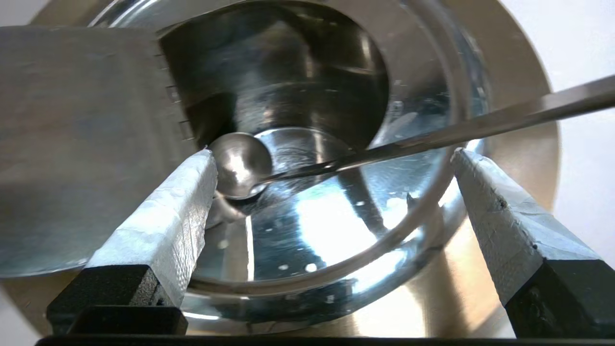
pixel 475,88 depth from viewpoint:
17.8 cm
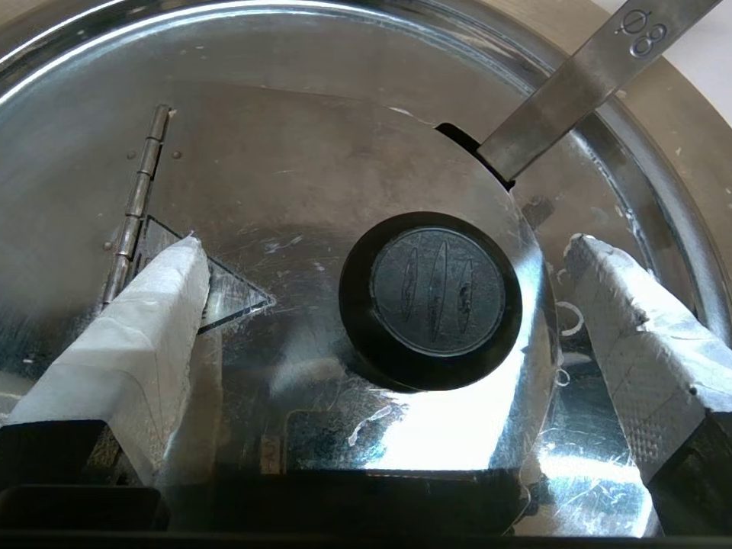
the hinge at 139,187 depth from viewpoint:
10.9 cm
